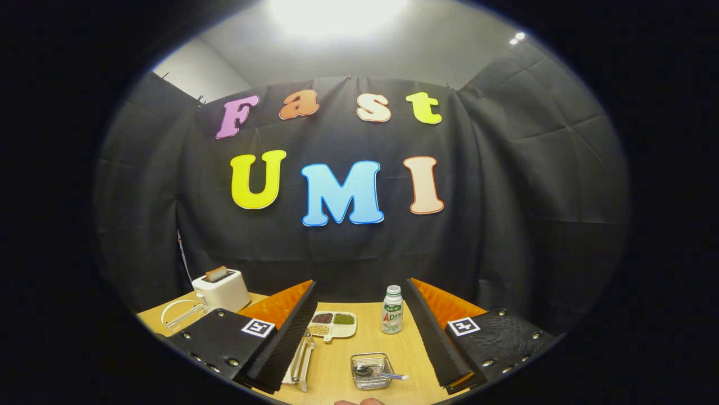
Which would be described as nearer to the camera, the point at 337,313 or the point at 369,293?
the point at 337,313

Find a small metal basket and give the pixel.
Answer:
[371,371]

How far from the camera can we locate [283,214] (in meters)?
0.758

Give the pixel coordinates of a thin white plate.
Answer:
(299, 362)

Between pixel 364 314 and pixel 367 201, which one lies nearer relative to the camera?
pixel 364 314

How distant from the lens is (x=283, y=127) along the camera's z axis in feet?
2.525

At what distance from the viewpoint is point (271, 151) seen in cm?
76.2

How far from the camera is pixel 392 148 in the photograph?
2.578 feet

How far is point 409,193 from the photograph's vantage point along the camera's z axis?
781 mm

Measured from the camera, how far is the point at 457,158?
77.5 cm

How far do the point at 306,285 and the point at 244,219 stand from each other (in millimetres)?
808

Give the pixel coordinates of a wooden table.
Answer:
(404, 351)

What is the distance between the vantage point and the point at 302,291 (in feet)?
0.396

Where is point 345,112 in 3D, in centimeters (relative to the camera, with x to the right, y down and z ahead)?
(-9.5, -54.6, 78.4)

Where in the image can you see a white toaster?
(222,289)

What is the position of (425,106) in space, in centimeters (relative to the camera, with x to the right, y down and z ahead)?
(32.5, -63.1, 79.8)

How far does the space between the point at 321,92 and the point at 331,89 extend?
5.5cm

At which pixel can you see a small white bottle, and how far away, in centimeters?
(392, 309), 40.1 centimeters

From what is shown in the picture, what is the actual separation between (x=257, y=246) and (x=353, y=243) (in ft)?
1.498

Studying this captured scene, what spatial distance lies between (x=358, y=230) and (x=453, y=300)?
678mm

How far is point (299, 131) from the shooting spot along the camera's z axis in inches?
30.40
